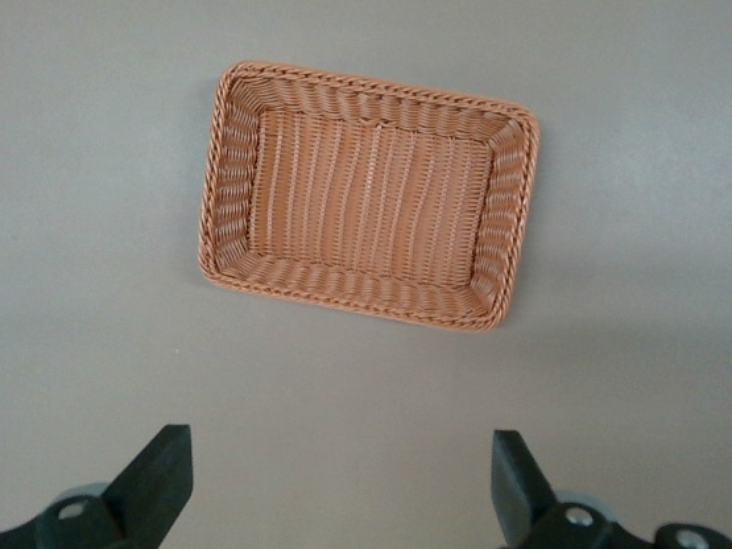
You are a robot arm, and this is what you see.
**What is the depth value of the spot at (286,495)? Tell me briefly.**
The camera sees the spot at (286,495) at a depth of 663 millimeters.

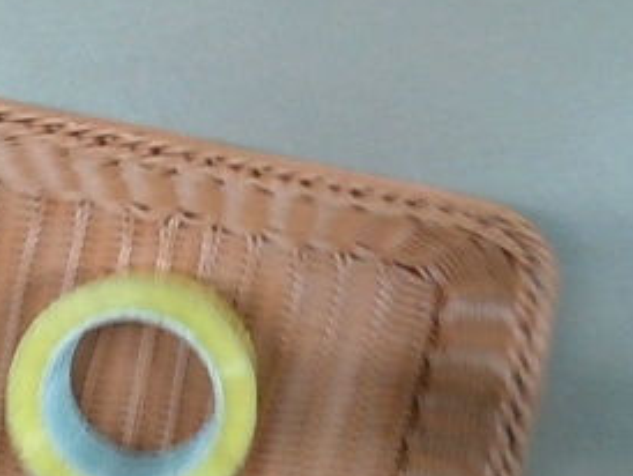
**What is the depth value of the spot at (479,211)? Tell me briefly.**
The camera sees the spot at (479,211) at a depth of 390 millimeters.

